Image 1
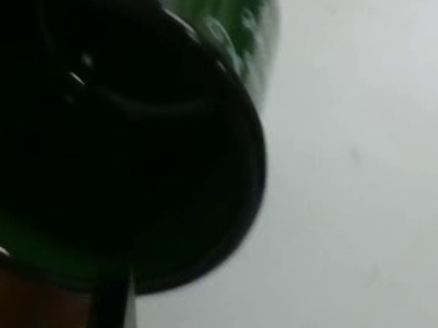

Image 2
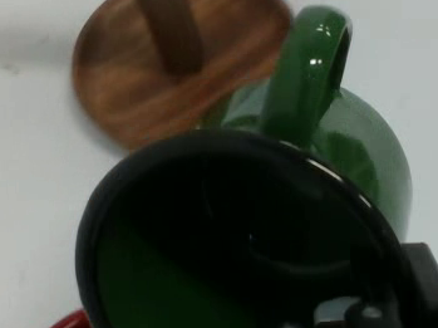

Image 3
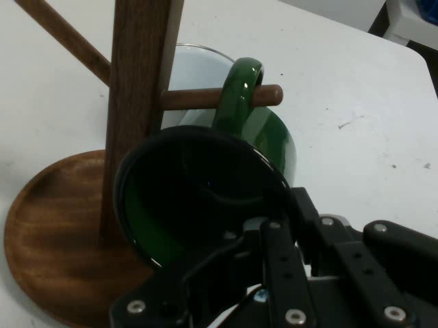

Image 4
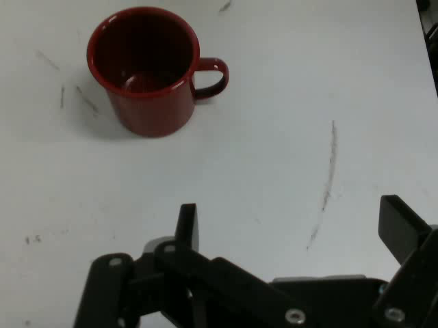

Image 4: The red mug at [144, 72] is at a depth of 46.6 centimetres.
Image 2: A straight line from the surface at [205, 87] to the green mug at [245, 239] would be 24.4 centimetres long.
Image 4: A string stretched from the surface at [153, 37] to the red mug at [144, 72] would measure 5.6 centimetres.
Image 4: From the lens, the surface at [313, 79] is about 47.8 centimetres away.
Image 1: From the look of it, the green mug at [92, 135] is 27.9 centimetres from the camera.
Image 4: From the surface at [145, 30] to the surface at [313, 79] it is 19.6 centimetres.
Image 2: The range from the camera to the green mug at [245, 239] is 24.7 centimetres.
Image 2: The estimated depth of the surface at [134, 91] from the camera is 49.1 centimetres.
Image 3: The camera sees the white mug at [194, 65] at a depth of 34.6 centimetres.
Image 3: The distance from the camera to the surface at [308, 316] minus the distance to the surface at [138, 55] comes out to -9.4 centimetres.
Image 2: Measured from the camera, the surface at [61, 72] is 51.7 centimetres away.
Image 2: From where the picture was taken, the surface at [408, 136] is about 45.4 centimetres away.
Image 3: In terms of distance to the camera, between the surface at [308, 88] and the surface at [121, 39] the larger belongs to the surface at [308, 88].
